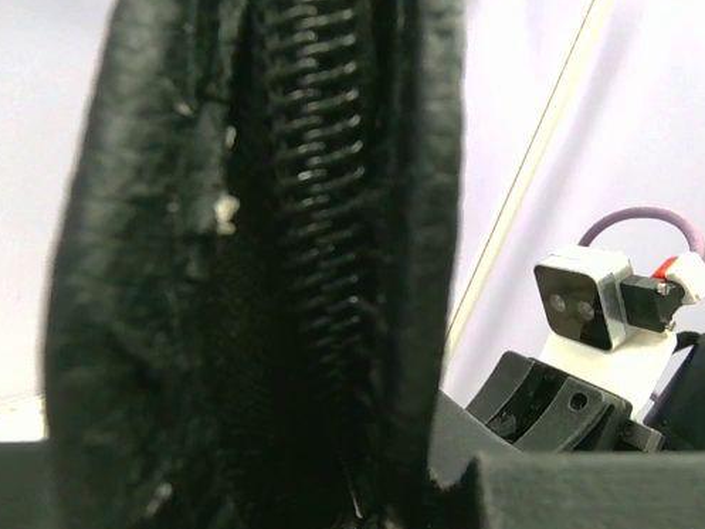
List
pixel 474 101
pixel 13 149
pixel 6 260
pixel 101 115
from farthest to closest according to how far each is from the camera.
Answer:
pixel 474 101, pixel 6 260, pixel 13 149, pixel 101 115

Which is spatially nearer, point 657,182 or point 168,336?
point 168,336

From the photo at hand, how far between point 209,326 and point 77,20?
71.1 centimetres

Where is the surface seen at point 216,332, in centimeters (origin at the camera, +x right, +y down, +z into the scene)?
(-1.6, 0.8, 6.4)

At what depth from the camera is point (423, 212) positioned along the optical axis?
60mm

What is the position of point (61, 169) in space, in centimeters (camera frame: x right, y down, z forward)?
(-36.2, -11.8, 71.1)

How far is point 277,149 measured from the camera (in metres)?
0.07

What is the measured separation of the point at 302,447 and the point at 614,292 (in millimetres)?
203

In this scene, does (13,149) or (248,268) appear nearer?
(248,268)

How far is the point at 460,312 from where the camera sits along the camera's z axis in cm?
69.4

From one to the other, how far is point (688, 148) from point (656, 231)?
109mm

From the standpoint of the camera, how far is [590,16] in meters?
0.58

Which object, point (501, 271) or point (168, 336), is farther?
point (501, 271)

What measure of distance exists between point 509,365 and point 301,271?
0.693 feet

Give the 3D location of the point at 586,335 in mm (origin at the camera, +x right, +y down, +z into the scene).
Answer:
(108, 33, 250)

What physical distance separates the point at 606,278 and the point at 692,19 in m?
0.60

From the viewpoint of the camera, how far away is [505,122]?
77.6 cm

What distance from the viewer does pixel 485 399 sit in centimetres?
25.2

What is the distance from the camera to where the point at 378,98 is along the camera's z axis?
65mm

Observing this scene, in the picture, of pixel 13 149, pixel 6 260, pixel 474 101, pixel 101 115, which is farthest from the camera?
pixel 474 101

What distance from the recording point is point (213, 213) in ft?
0.20

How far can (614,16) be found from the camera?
69.1cm

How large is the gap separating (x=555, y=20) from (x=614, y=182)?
0.745 feet
